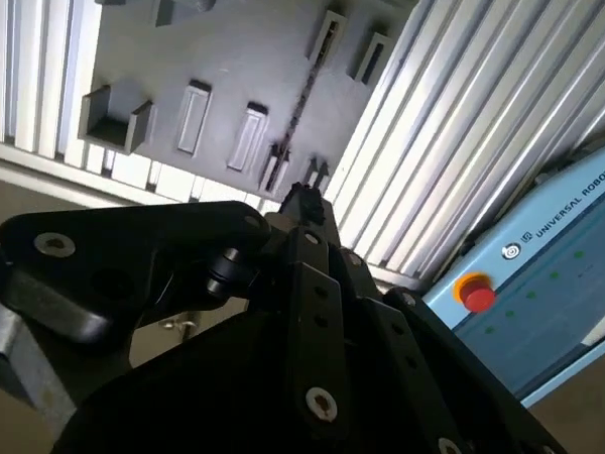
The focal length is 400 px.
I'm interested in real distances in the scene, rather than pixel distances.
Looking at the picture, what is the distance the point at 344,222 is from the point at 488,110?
157 millimetres

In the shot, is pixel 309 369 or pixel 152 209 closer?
pixel 309 369

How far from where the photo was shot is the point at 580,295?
0.402 m

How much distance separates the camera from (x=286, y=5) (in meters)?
0.284

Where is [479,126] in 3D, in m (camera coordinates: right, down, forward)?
(0.151, -0.086, 0.343)

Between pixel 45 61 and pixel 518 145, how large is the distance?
39.5cm

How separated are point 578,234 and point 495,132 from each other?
0.122 meters

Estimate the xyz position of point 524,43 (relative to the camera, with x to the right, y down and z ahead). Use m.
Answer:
(0.173, -0.142, 0.311)

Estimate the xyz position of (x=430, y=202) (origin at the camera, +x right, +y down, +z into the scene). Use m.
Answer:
(0.120, -0.023, 0.377)

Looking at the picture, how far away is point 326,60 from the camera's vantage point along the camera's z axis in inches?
11.62

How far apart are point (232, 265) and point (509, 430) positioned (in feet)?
0.234

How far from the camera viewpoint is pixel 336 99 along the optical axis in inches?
12.49

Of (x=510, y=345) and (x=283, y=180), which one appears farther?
(x=510, y=345)

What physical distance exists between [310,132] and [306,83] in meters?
0.039

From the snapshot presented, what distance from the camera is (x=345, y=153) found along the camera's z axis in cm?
34.9

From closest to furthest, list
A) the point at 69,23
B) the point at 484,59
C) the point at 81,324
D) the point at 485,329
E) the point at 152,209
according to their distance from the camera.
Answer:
the point at 81,324
the point at 152,209
the point at 69,23
the point at 484,59
the point at 485,329

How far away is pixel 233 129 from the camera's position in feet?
1.064

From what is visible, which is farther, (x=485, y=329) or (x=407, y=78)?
(x=485, y=329)

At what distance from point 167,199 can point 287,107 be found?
139mm

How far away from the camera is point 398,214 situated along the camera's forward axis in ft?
1.256

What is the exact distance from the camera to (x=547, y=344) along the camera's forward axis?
436 millimetres

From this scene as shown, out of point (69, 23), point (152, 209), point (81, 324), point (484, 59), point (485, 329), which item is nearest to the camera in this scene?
point (81, 324)

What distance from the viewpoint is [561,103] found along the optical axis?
336 millimetres
